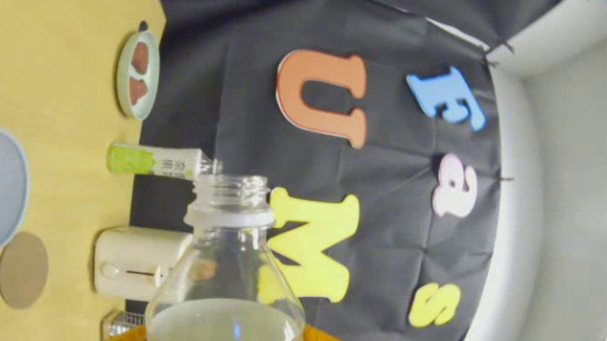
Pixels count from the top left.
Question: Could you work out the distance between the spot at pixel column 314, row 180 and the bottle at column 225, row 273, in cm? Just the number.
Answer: 78.3

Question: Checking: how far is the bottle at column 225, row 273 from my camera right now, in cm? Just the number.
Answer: 9.5

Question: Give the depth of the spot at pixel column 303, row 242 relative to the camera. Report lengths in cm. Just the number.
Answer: 86.0

